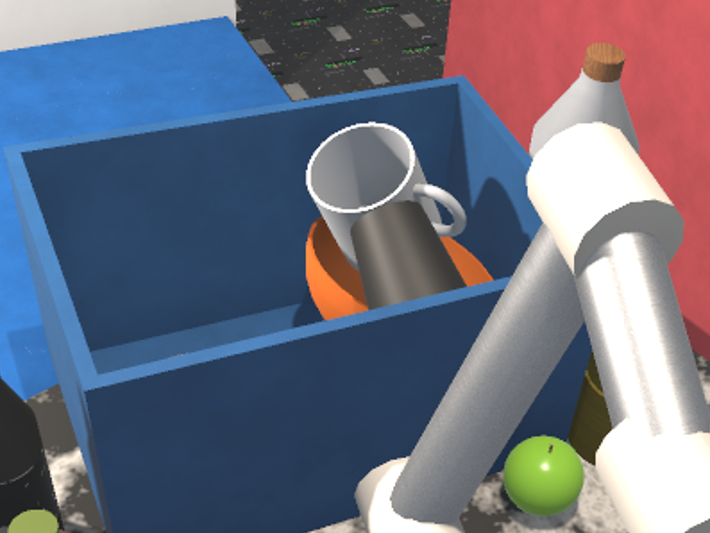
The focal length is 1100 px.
Estimate the distance between the camera and the mug at (369, 177).
Answer: 96.5 cm
how far between pixel (660, 473) and the mug at (369, 177)
Answer: 51.8 cm
How far are pixel (67, 228) and pixel (126, 102) from each other?
Answer: 42.3 cm
Pixel (660, 473) — depth?
Answer: 49.2 cm
Need the closer of pixel (564, 297) and pixel (202, 356) to the camera.
Answer: Pixel (564, 297)
Tell me if pixel (67, 228) is farther away than pixel (126, 102). Return a boolean.
Answer: False
For this image, determine the depth of pixel (129, 140).
Answer: 88.3 cm
